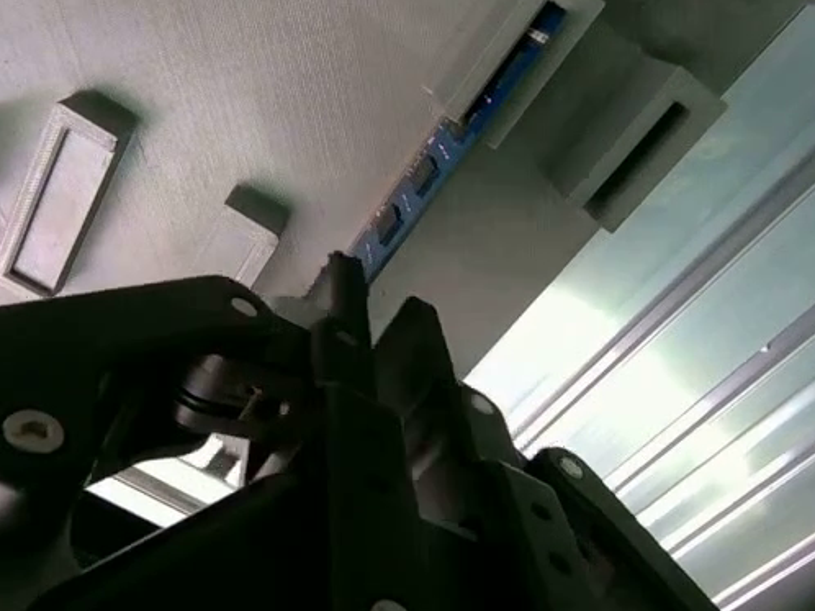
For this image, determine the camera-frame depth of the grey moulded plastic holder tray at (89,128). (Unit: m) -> approximately 0.160m
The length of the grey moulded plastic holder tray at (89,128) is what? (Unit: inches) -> approximately 2.3in
